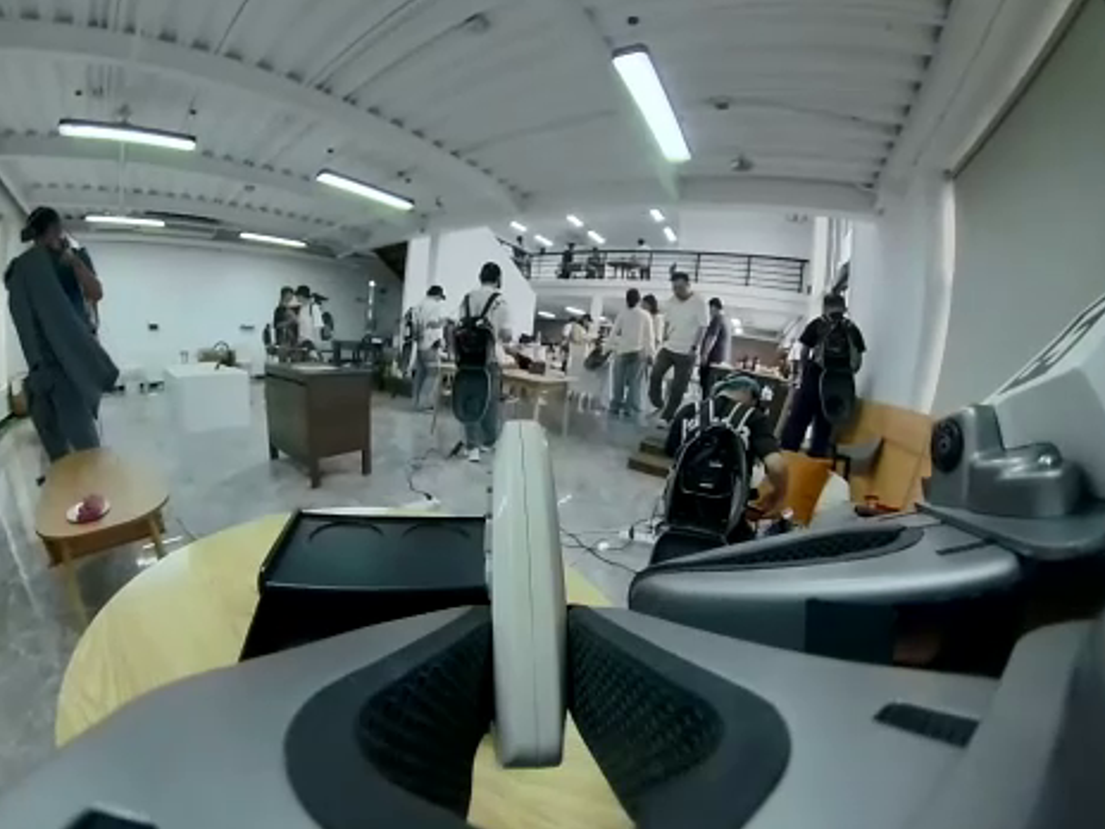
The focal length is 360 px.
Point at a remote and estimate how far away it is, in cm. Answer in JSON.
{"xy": [527, 589], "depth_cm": 10.2}
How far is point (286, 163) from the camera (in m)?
2.799
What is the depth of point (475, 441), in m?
3.208
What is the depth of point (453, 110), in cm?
232.3
